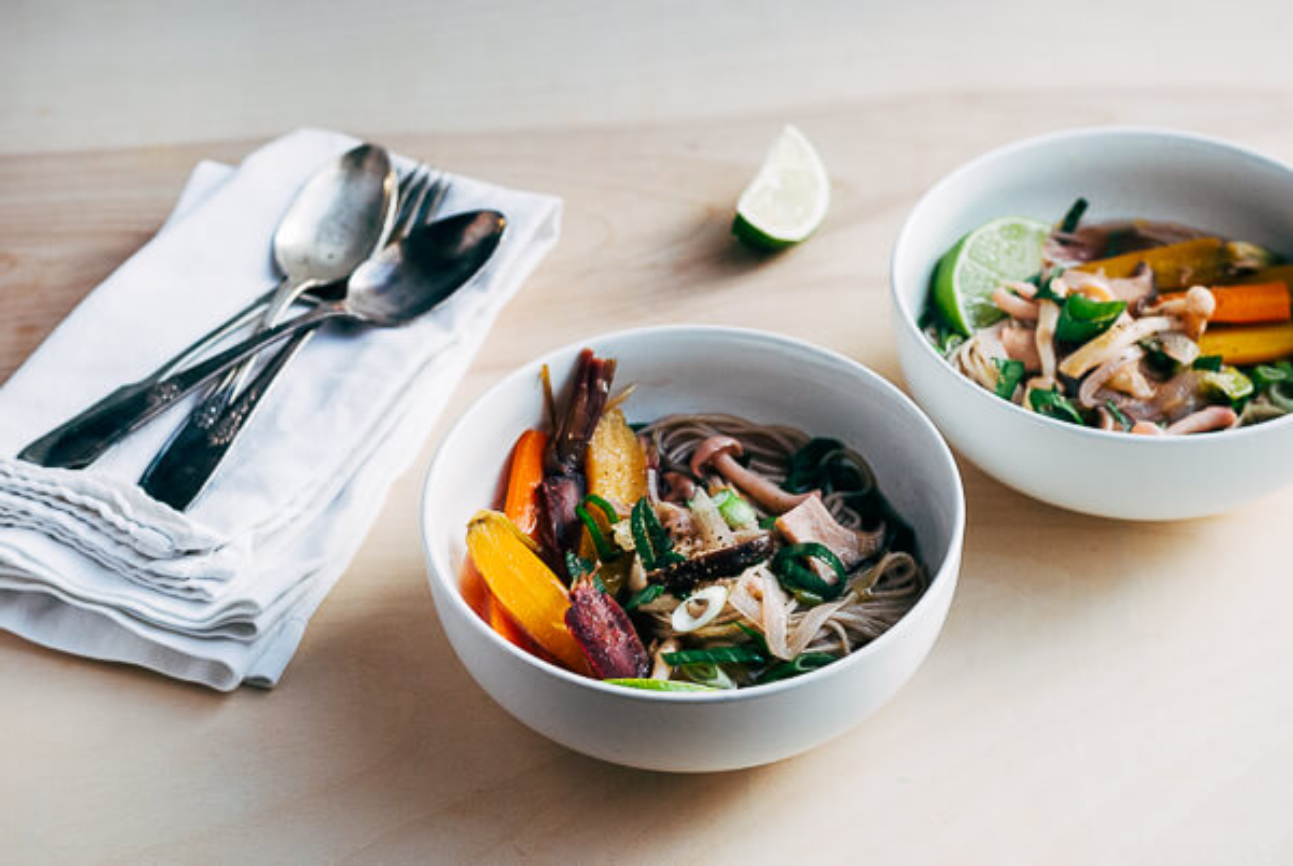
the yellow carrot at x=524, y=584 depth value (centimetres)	51.7
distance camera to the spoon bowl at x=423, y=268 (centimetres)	64.7
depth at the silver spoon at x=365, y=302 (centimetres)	63.5
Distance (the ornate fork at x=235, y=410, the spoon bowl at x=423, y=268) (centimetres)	9.2
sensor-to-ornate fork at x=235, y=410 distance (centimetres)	59.3
